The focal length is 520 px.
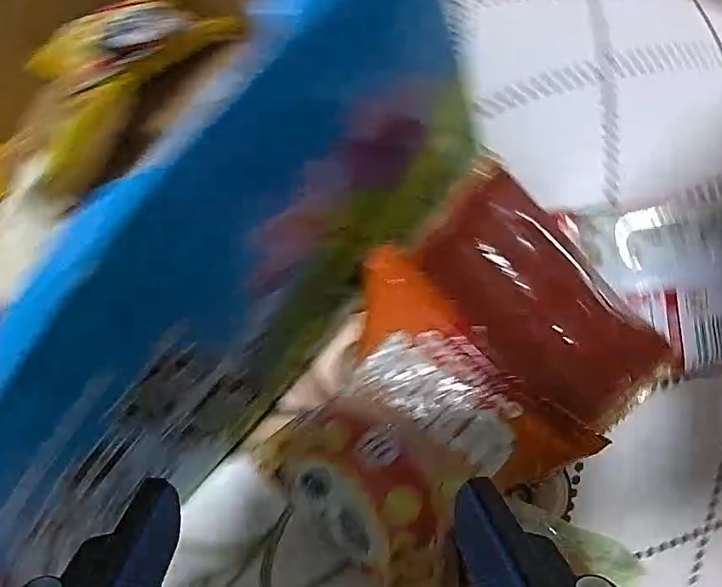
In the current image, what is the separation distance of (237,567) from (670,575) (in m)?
0.153

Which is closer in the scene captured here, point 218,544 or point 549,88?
point 218,544

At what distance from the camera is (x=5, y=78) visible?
0.236 metres

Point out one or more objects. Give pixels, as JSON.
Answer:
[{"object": "orange snack packet", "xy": [422, 442]}]

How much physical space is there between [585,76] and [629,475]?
17.7 centimetres

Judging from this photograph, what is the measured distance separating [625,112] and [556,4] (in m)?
0.073

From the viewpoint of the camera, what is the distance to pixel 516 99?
23.1 cm

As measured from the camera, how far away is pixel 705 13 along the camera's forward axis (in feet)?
0.705

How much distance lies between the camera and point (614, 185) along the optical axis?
0.210m

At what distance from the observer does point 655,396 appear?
16.8 centimetres

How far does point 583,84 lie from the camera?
8.77 inches

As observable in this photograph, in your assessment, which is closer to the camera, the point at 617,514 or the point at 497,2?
the point at 617,514

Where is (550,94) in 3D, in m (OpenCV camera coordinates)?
(0.088, -0.095, 0.227)

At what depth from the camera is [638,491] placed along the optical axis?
0.519 feet

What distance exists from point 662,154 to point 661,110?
0.024 m

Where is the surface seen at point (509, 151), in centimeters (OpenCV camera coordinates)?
(6.7, -6.5, 22.8)

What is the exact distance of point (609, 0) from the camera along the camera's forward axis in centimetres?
23.0
